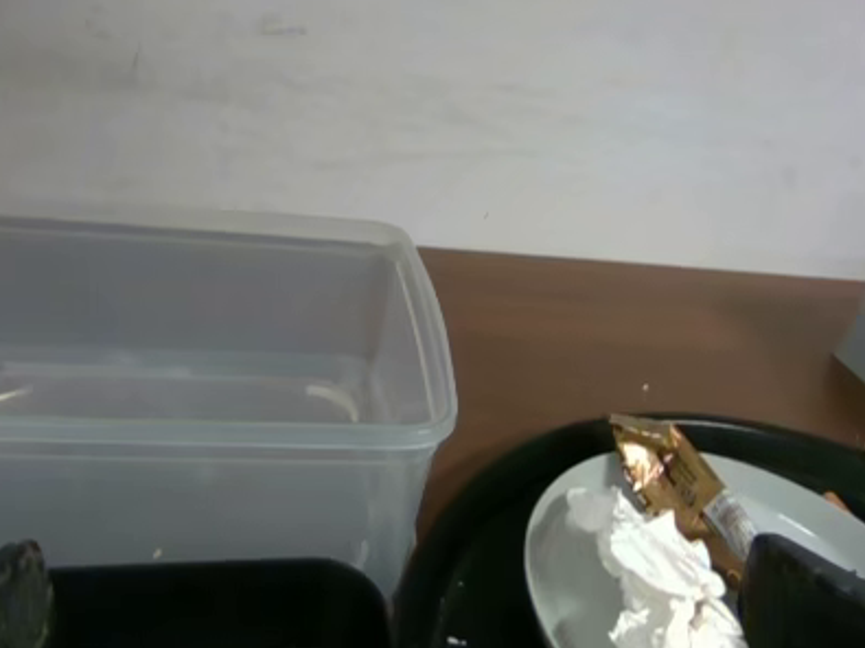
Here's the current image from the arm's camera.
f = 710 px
Query: left or right of the jaws: the plate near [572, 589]
Result: right
Query: Estimate depth: the plate.
Result: 299 millimetres
Query: What's the tool-frame vertical offset between the gripper's line and the plate?
Result: 159 millimetres down
